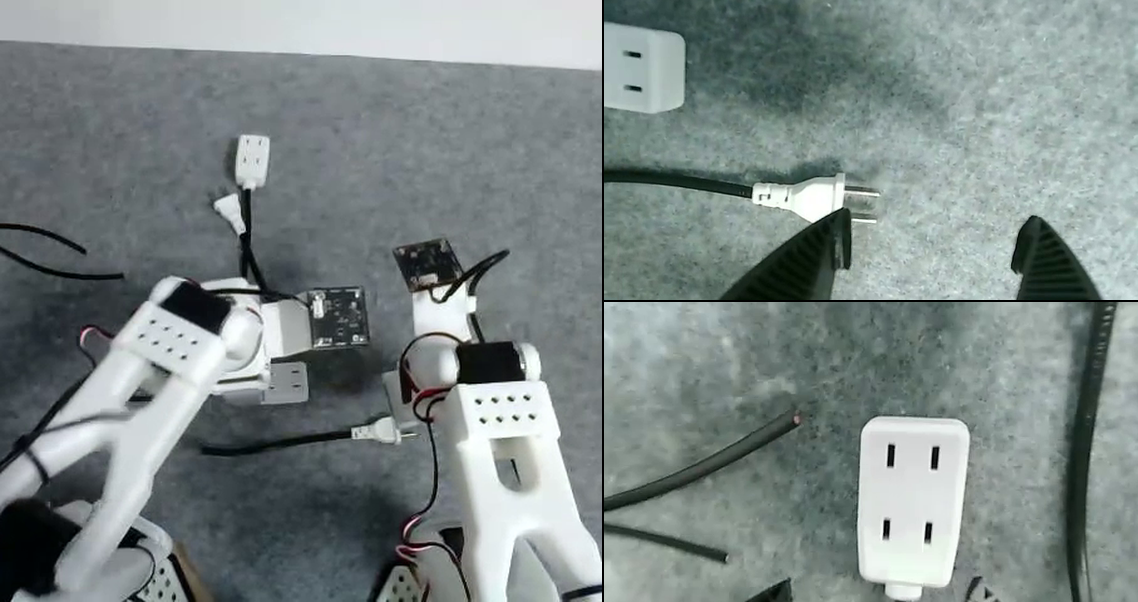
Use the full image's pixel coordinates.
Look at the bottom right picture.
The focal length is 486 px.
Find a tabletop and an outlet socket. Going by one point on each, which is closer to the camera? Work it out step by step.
Tabletop: pixel (635, 356), depth ~ 16.7 cm
Outlet socket: pixel (913, 516), depth ~ 13.8 cm
Compare the depths: 13.8 < 16.7
Closer to the camera: outlet socket
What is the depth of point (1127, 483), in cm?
14.0
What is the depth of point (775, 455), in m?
0.164
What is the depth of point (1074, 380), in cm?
13.5
